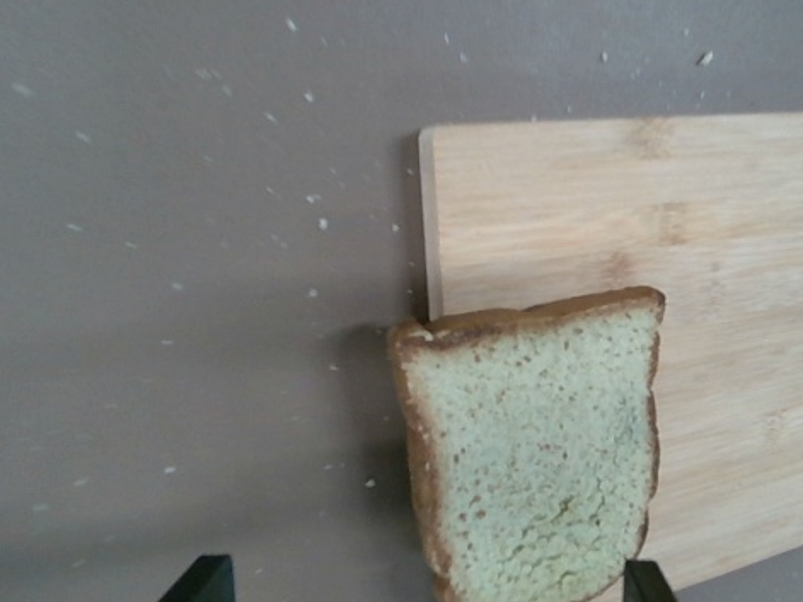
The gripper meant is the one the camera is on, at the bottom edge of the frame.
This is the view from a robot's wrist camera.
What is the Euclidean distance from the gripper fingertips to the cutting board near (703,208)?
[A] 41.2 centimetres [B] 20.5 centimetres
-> [B] 20.5 centimetres
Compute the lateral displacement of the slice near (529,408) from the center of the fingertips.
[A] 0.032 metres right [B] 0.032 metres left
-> [A] 0.032 metres right
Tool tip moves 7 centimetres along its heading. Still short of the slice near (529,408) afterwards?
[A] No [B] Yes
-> [B] Yes
